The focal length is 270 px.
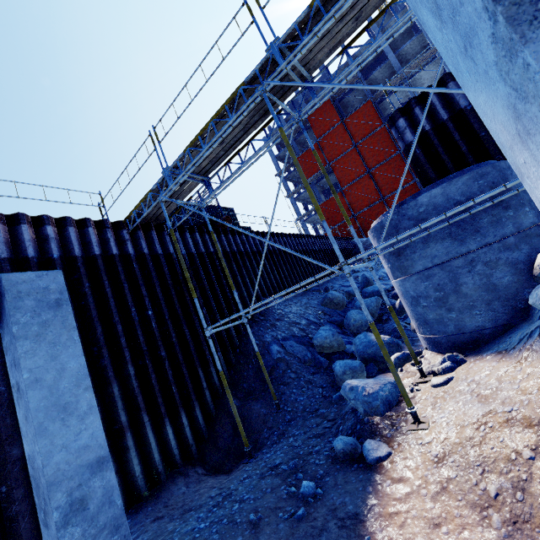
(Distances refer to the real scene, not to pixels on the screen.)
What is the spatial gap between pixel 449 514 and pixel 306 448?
122 inches

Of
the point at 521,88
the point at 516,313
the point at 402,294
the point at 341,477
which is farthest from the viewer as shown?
the point at 402,294

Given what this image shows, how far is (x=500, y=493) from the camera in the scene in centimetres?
272

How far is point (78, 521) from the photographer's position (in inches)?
112

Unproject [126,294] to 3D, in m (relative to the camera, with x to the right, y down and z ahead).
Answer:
(-4.25, 0.74, 8.02)

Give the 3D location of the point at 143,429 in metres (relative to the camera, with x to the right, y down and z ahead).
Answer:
(-3.24, 4.11, 6.93)

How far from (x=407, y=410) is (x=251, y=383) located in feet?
19.6

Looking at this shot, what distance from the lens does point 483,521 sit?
8.69 ft

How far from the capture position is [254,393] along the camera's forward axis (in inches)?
352

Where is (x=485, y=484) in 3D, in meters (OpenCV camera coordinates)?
(2.29, 2.28, 2.87)

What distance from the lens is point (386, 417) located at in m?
4.89

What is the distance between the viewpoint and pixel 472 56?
85cm

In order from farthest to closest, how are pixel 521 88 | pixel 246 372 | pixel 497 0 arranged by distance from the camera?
pixel 246 372 → pixel 521 88 → pixel 497 0

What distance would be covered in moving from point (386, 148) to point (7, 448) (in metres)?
38.3

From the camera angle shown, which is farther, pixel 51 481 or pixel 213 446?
pixel 213 446

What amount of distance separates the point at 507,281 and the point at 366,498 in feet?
15.1

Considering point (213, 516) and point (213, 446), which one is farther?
point (213, 446)

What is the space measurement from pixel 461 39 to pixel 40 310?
444 centimetres

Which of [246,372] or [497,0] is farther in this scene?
[246,372]

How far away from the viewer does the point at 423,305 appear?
628cm

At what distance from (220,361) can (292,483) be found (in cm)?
537

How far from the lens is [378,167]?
33.6 m

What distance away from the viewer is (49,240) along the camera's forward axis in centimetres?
709
